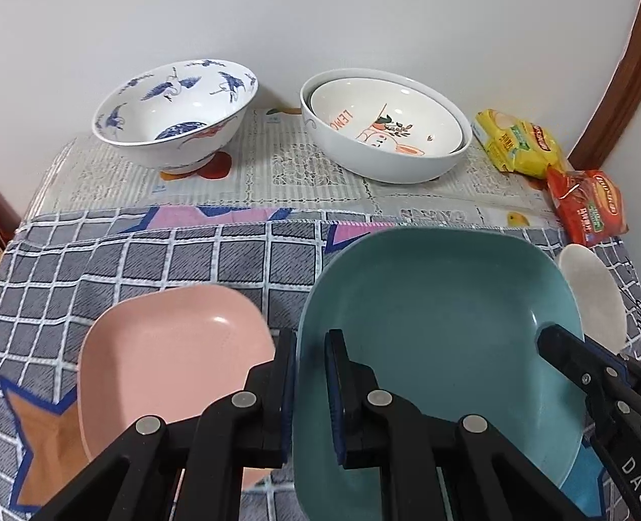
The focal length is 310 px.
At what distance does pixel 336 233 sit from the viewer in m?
0.270

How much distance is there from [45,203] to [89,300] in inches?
7.33

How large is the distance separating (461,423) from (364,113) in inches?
15.21

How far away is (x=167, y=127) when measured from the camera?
325 mm

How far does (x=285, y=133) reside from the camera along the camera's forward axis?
1.187ft

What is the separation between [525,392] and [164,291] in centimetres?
23.6

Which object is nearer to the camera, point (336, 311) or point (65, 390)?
point (336, 311)

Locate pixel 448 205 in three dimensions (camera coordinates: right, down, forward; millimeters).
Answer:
(137, -59, 311)

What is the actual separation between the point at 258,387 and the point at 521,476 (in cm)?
7.7

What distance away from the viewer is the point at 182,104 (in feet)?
1.080

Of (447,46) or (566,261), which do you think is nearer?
(566,261)

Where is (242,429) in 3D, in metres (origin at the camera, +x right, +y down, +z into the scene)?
(-0.020, 0.043, 0.069)

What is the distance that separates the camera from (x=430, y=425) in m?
0.074

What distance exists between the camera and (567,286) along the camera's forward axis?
0.398ft

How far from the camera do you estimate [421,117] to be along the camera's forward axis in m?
0.359

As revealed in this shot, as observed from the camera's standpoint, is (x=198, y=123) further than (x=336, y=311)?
Yes

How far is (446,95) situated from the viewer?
1.322 feet

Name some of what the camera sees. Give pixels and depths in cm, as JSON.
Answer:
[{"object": "teal plate", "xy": [436, 313], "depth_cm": 14.4}]
